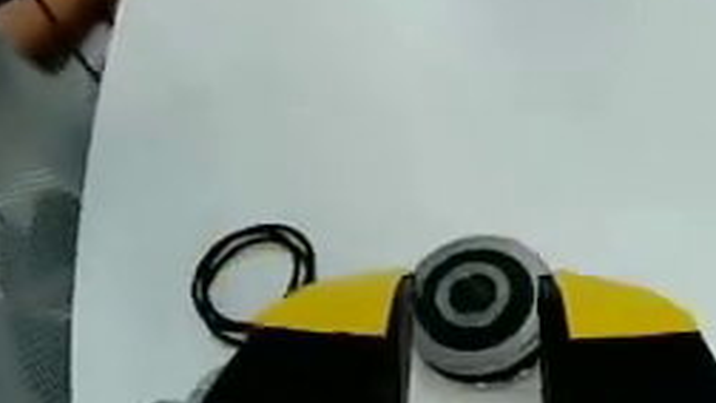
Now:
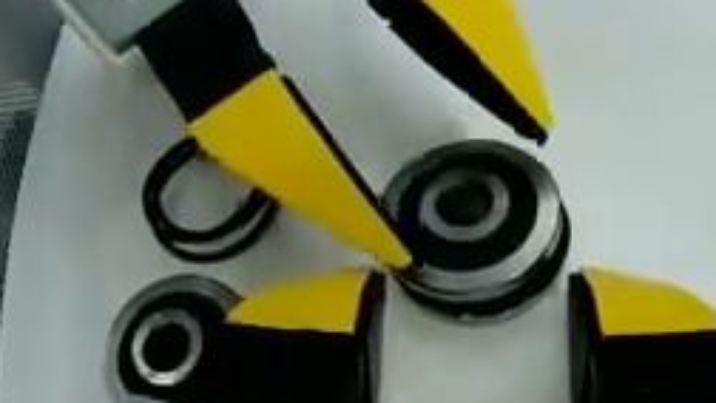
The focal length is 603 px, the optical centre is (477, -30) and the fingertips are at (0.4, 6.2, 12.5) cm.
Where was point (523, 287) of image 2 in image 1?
[524, 359]
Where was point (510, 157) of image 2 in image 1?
[508, 252]
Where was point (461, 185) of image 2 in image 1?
[469, 277]
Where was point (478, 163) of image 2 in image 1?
[482, 257]
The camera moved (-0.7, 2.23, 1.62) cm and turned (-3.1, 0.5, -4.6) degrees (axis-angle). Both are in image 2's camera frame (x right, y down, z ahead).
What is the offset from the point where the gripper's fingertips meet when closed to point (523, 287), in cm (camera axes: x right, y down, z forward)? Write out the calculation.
In image 1: (524, 359)
Lens distortion: too large to triangulate
Depth by eye ≈ 11.6 cm
Right of the camera ≈ 1.0 cm
Down from the camera ≈ 6.8 cm
From the fingertips = (right, down, depth) - fingertips = (1.0, 6.8, 11.6) - (0.4, 6.2, 12.5) = (0.6, 0.6, -0.9) cm
Between the fingers? yes
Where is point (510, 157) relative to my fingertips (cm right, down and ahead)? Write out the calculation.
In image 1: (508, 252)
Lens distortion: too large to triangulate
Depth by eye ≈ 13.5 cm
Right of the camera = (x - centre x) * depth / focal length = (510 - 477) * 13.5 / 603 = 0.7 cm
Down from the camera = (y - centre y) * depth / focal length = (157 - (-30)) * 13.5 / 603 = 4.2 cm
From the fingertips = (right, down, depth) - fingertips = (0.7, 4.2, 13.5) - (0.4, 6.2, 12.5) = (0.3, -2.0, 1.0) cm
Between the fingers? no
